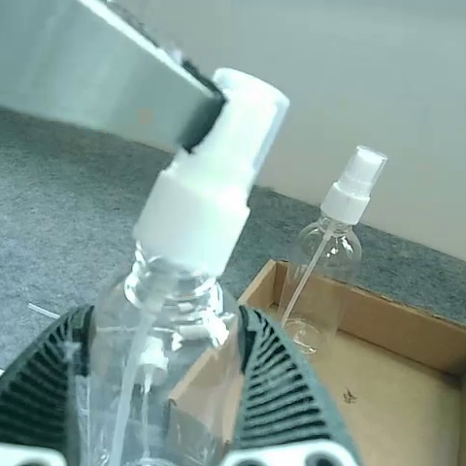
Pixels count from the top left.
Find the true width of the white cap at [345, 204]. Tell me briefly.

That'd be about 0.7 in.

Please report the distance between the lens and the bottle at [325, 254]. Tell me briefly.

It's roughly 10.6 in from the lens.

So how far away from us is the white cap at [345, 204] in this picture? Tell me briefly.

9.8 in, roughly.

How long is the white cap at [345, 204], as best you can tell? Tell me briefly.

1.7 in.

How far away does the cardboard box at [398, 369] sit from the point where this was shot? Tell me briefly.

Approximately 11.9 in.

